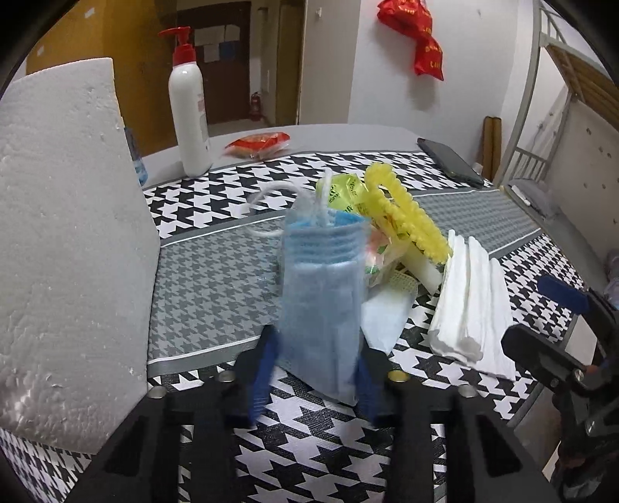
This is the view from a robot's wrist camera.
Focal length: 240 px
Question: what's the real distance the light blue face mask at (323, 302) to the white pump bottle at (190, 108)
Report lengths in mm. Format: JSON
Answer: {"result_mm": 256}

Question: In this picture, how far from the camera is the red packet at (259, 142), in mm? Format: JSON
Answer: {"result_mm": 276}

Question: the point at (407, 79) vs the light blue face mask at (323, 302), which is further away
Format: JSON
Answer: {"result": "point at (407, 79)"}

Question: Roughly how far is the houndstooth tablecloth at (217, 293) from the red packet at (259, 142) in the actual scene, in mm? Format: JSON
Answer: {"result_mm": 221}

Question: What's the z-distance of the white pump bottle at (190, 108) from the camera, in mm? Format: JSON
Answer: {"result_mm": 192}

